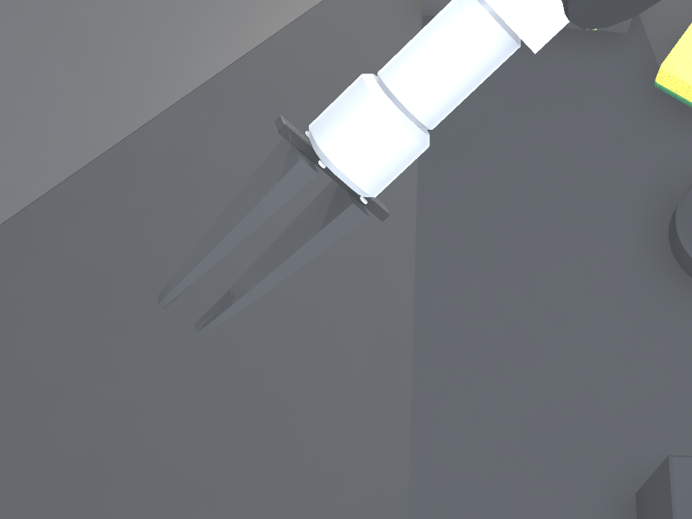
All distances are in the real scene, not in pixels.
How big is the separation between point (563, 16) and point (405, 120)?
3.87 inches

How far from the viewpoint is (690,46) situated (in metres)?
1.093

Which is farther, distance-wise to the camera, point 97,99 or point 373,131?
point 97,99

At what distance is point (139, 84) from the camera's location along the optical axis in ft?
6.013

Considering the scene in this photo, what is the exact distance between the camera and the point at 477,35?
637 millimetres

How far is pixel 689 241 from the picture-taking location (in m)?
1.012

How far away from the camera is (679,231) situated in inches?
40.10

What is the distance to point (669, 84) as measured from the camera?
109.7 cm

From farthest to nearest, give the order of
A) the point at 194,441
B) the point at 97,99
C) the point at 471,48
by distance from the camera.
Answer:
the point at 97,99 → the point at 194,441 → the point at 471,48

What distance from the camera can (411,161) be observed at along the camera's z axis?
26.28 inches

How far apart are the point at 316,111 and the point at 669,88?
12.56 inches

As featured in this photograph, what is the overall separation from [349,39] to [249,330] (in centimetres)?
30.1

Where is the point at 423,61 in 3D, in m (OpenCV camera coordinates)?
(0.041, -0.104, 0.644)

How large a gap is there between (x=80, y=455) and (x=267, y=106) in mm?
353

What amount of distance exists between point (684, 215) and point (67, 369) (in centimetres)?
52.9

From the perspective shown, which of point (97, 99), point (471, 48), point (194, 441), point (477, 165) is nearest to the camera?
point (471, 48)

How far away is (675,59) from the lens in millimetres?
1087

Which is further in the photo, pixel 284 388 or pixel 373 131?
pixel 284 388

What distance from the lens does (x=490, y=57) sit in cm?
64.3

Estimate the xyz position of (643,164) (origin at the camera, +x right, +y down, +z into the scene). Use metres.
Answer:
(0.263, -0.084, 1.081)

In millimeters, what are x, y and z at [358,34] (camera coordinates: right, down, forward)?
(12, -211, 1142)

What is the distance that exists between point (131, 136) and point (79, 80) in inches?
30.71
